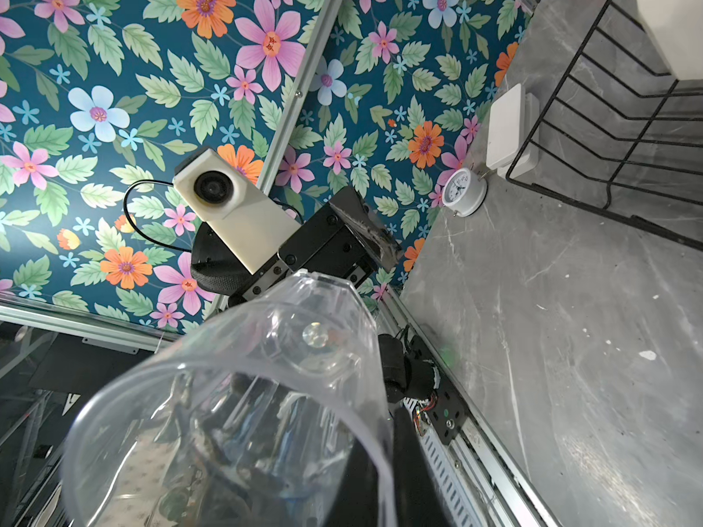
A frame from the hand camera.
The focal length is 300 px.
| point (178, 312) camera range | 745 millimeters |
| range point (622, 296) to point (252, 138) | 678 millimeters |
| more distant: point (622, 296) or point (605, 189) | Point (605, 189) |
| farther target (point (291, 58), point (86, 317)) | Point (86, 317) |
| point (81, 211) observed depth | 643 millimeters |
| point (605, 189) → point (178, 312) length | 854 millimeters |
